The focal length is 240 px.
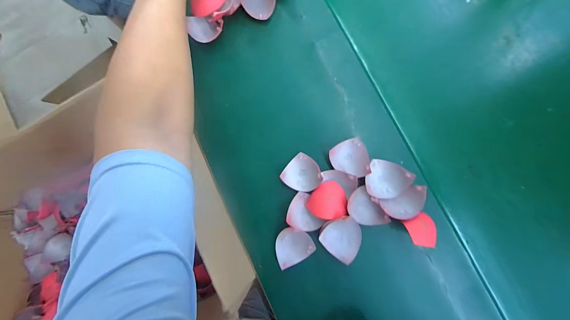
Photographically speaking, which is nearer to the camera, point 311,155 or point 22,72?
point 311,155

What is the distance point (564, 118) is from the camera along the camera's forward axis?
42.2cm

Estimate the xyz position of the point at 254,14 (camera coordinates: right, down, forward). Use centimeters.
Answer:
(-5.2, -24.9, 41.3)

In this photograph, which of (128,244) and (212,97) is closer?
(128,244)

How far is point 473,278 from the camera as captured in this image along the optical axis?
344 millimetres

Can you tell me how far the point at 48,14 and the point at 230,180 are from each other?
1.81 metres

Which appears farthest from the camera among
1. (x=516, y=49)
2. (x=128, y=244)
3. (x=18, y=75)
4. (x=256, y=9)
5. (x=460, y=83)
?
(x=18, y=75)

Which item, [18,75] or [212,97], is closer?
[212,97]

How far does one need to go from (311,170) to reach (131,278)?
26.4cm

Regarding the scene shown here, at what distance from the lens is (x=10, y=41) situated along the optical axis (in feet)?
4.42

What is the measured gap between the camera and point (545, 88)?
0.45 metres

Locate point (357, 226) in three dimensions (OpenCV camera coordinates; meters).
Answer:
(0.106, 0.098, 0.356)

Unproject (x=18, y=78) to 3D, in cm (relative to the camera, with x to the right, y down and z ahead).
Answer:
(-156.0, -47.8, 141.7)

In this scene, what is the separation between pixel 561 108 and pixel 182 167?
625 mm

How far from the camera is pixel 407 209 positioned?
34.0cm

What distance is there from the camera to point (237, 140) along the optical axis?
42.0cm

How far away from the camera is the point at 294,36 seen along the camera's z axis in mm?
411

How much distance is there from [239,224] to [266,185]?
3.13 inches

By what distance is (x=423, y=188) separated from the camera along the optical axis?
13.06 inches

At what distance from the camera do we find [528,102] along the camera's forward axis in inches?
19.04

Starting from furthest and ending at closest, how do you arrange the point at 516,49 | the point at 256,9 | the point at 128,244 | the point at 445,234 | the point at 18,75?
the point at 18,75 → the point at 516,49 → the point at 256,9 → the point at 445,234 → the point at 128,244

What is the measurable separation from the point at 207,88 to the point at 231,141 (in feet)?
0.32

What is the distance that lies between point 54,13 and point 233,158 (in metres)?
1.77
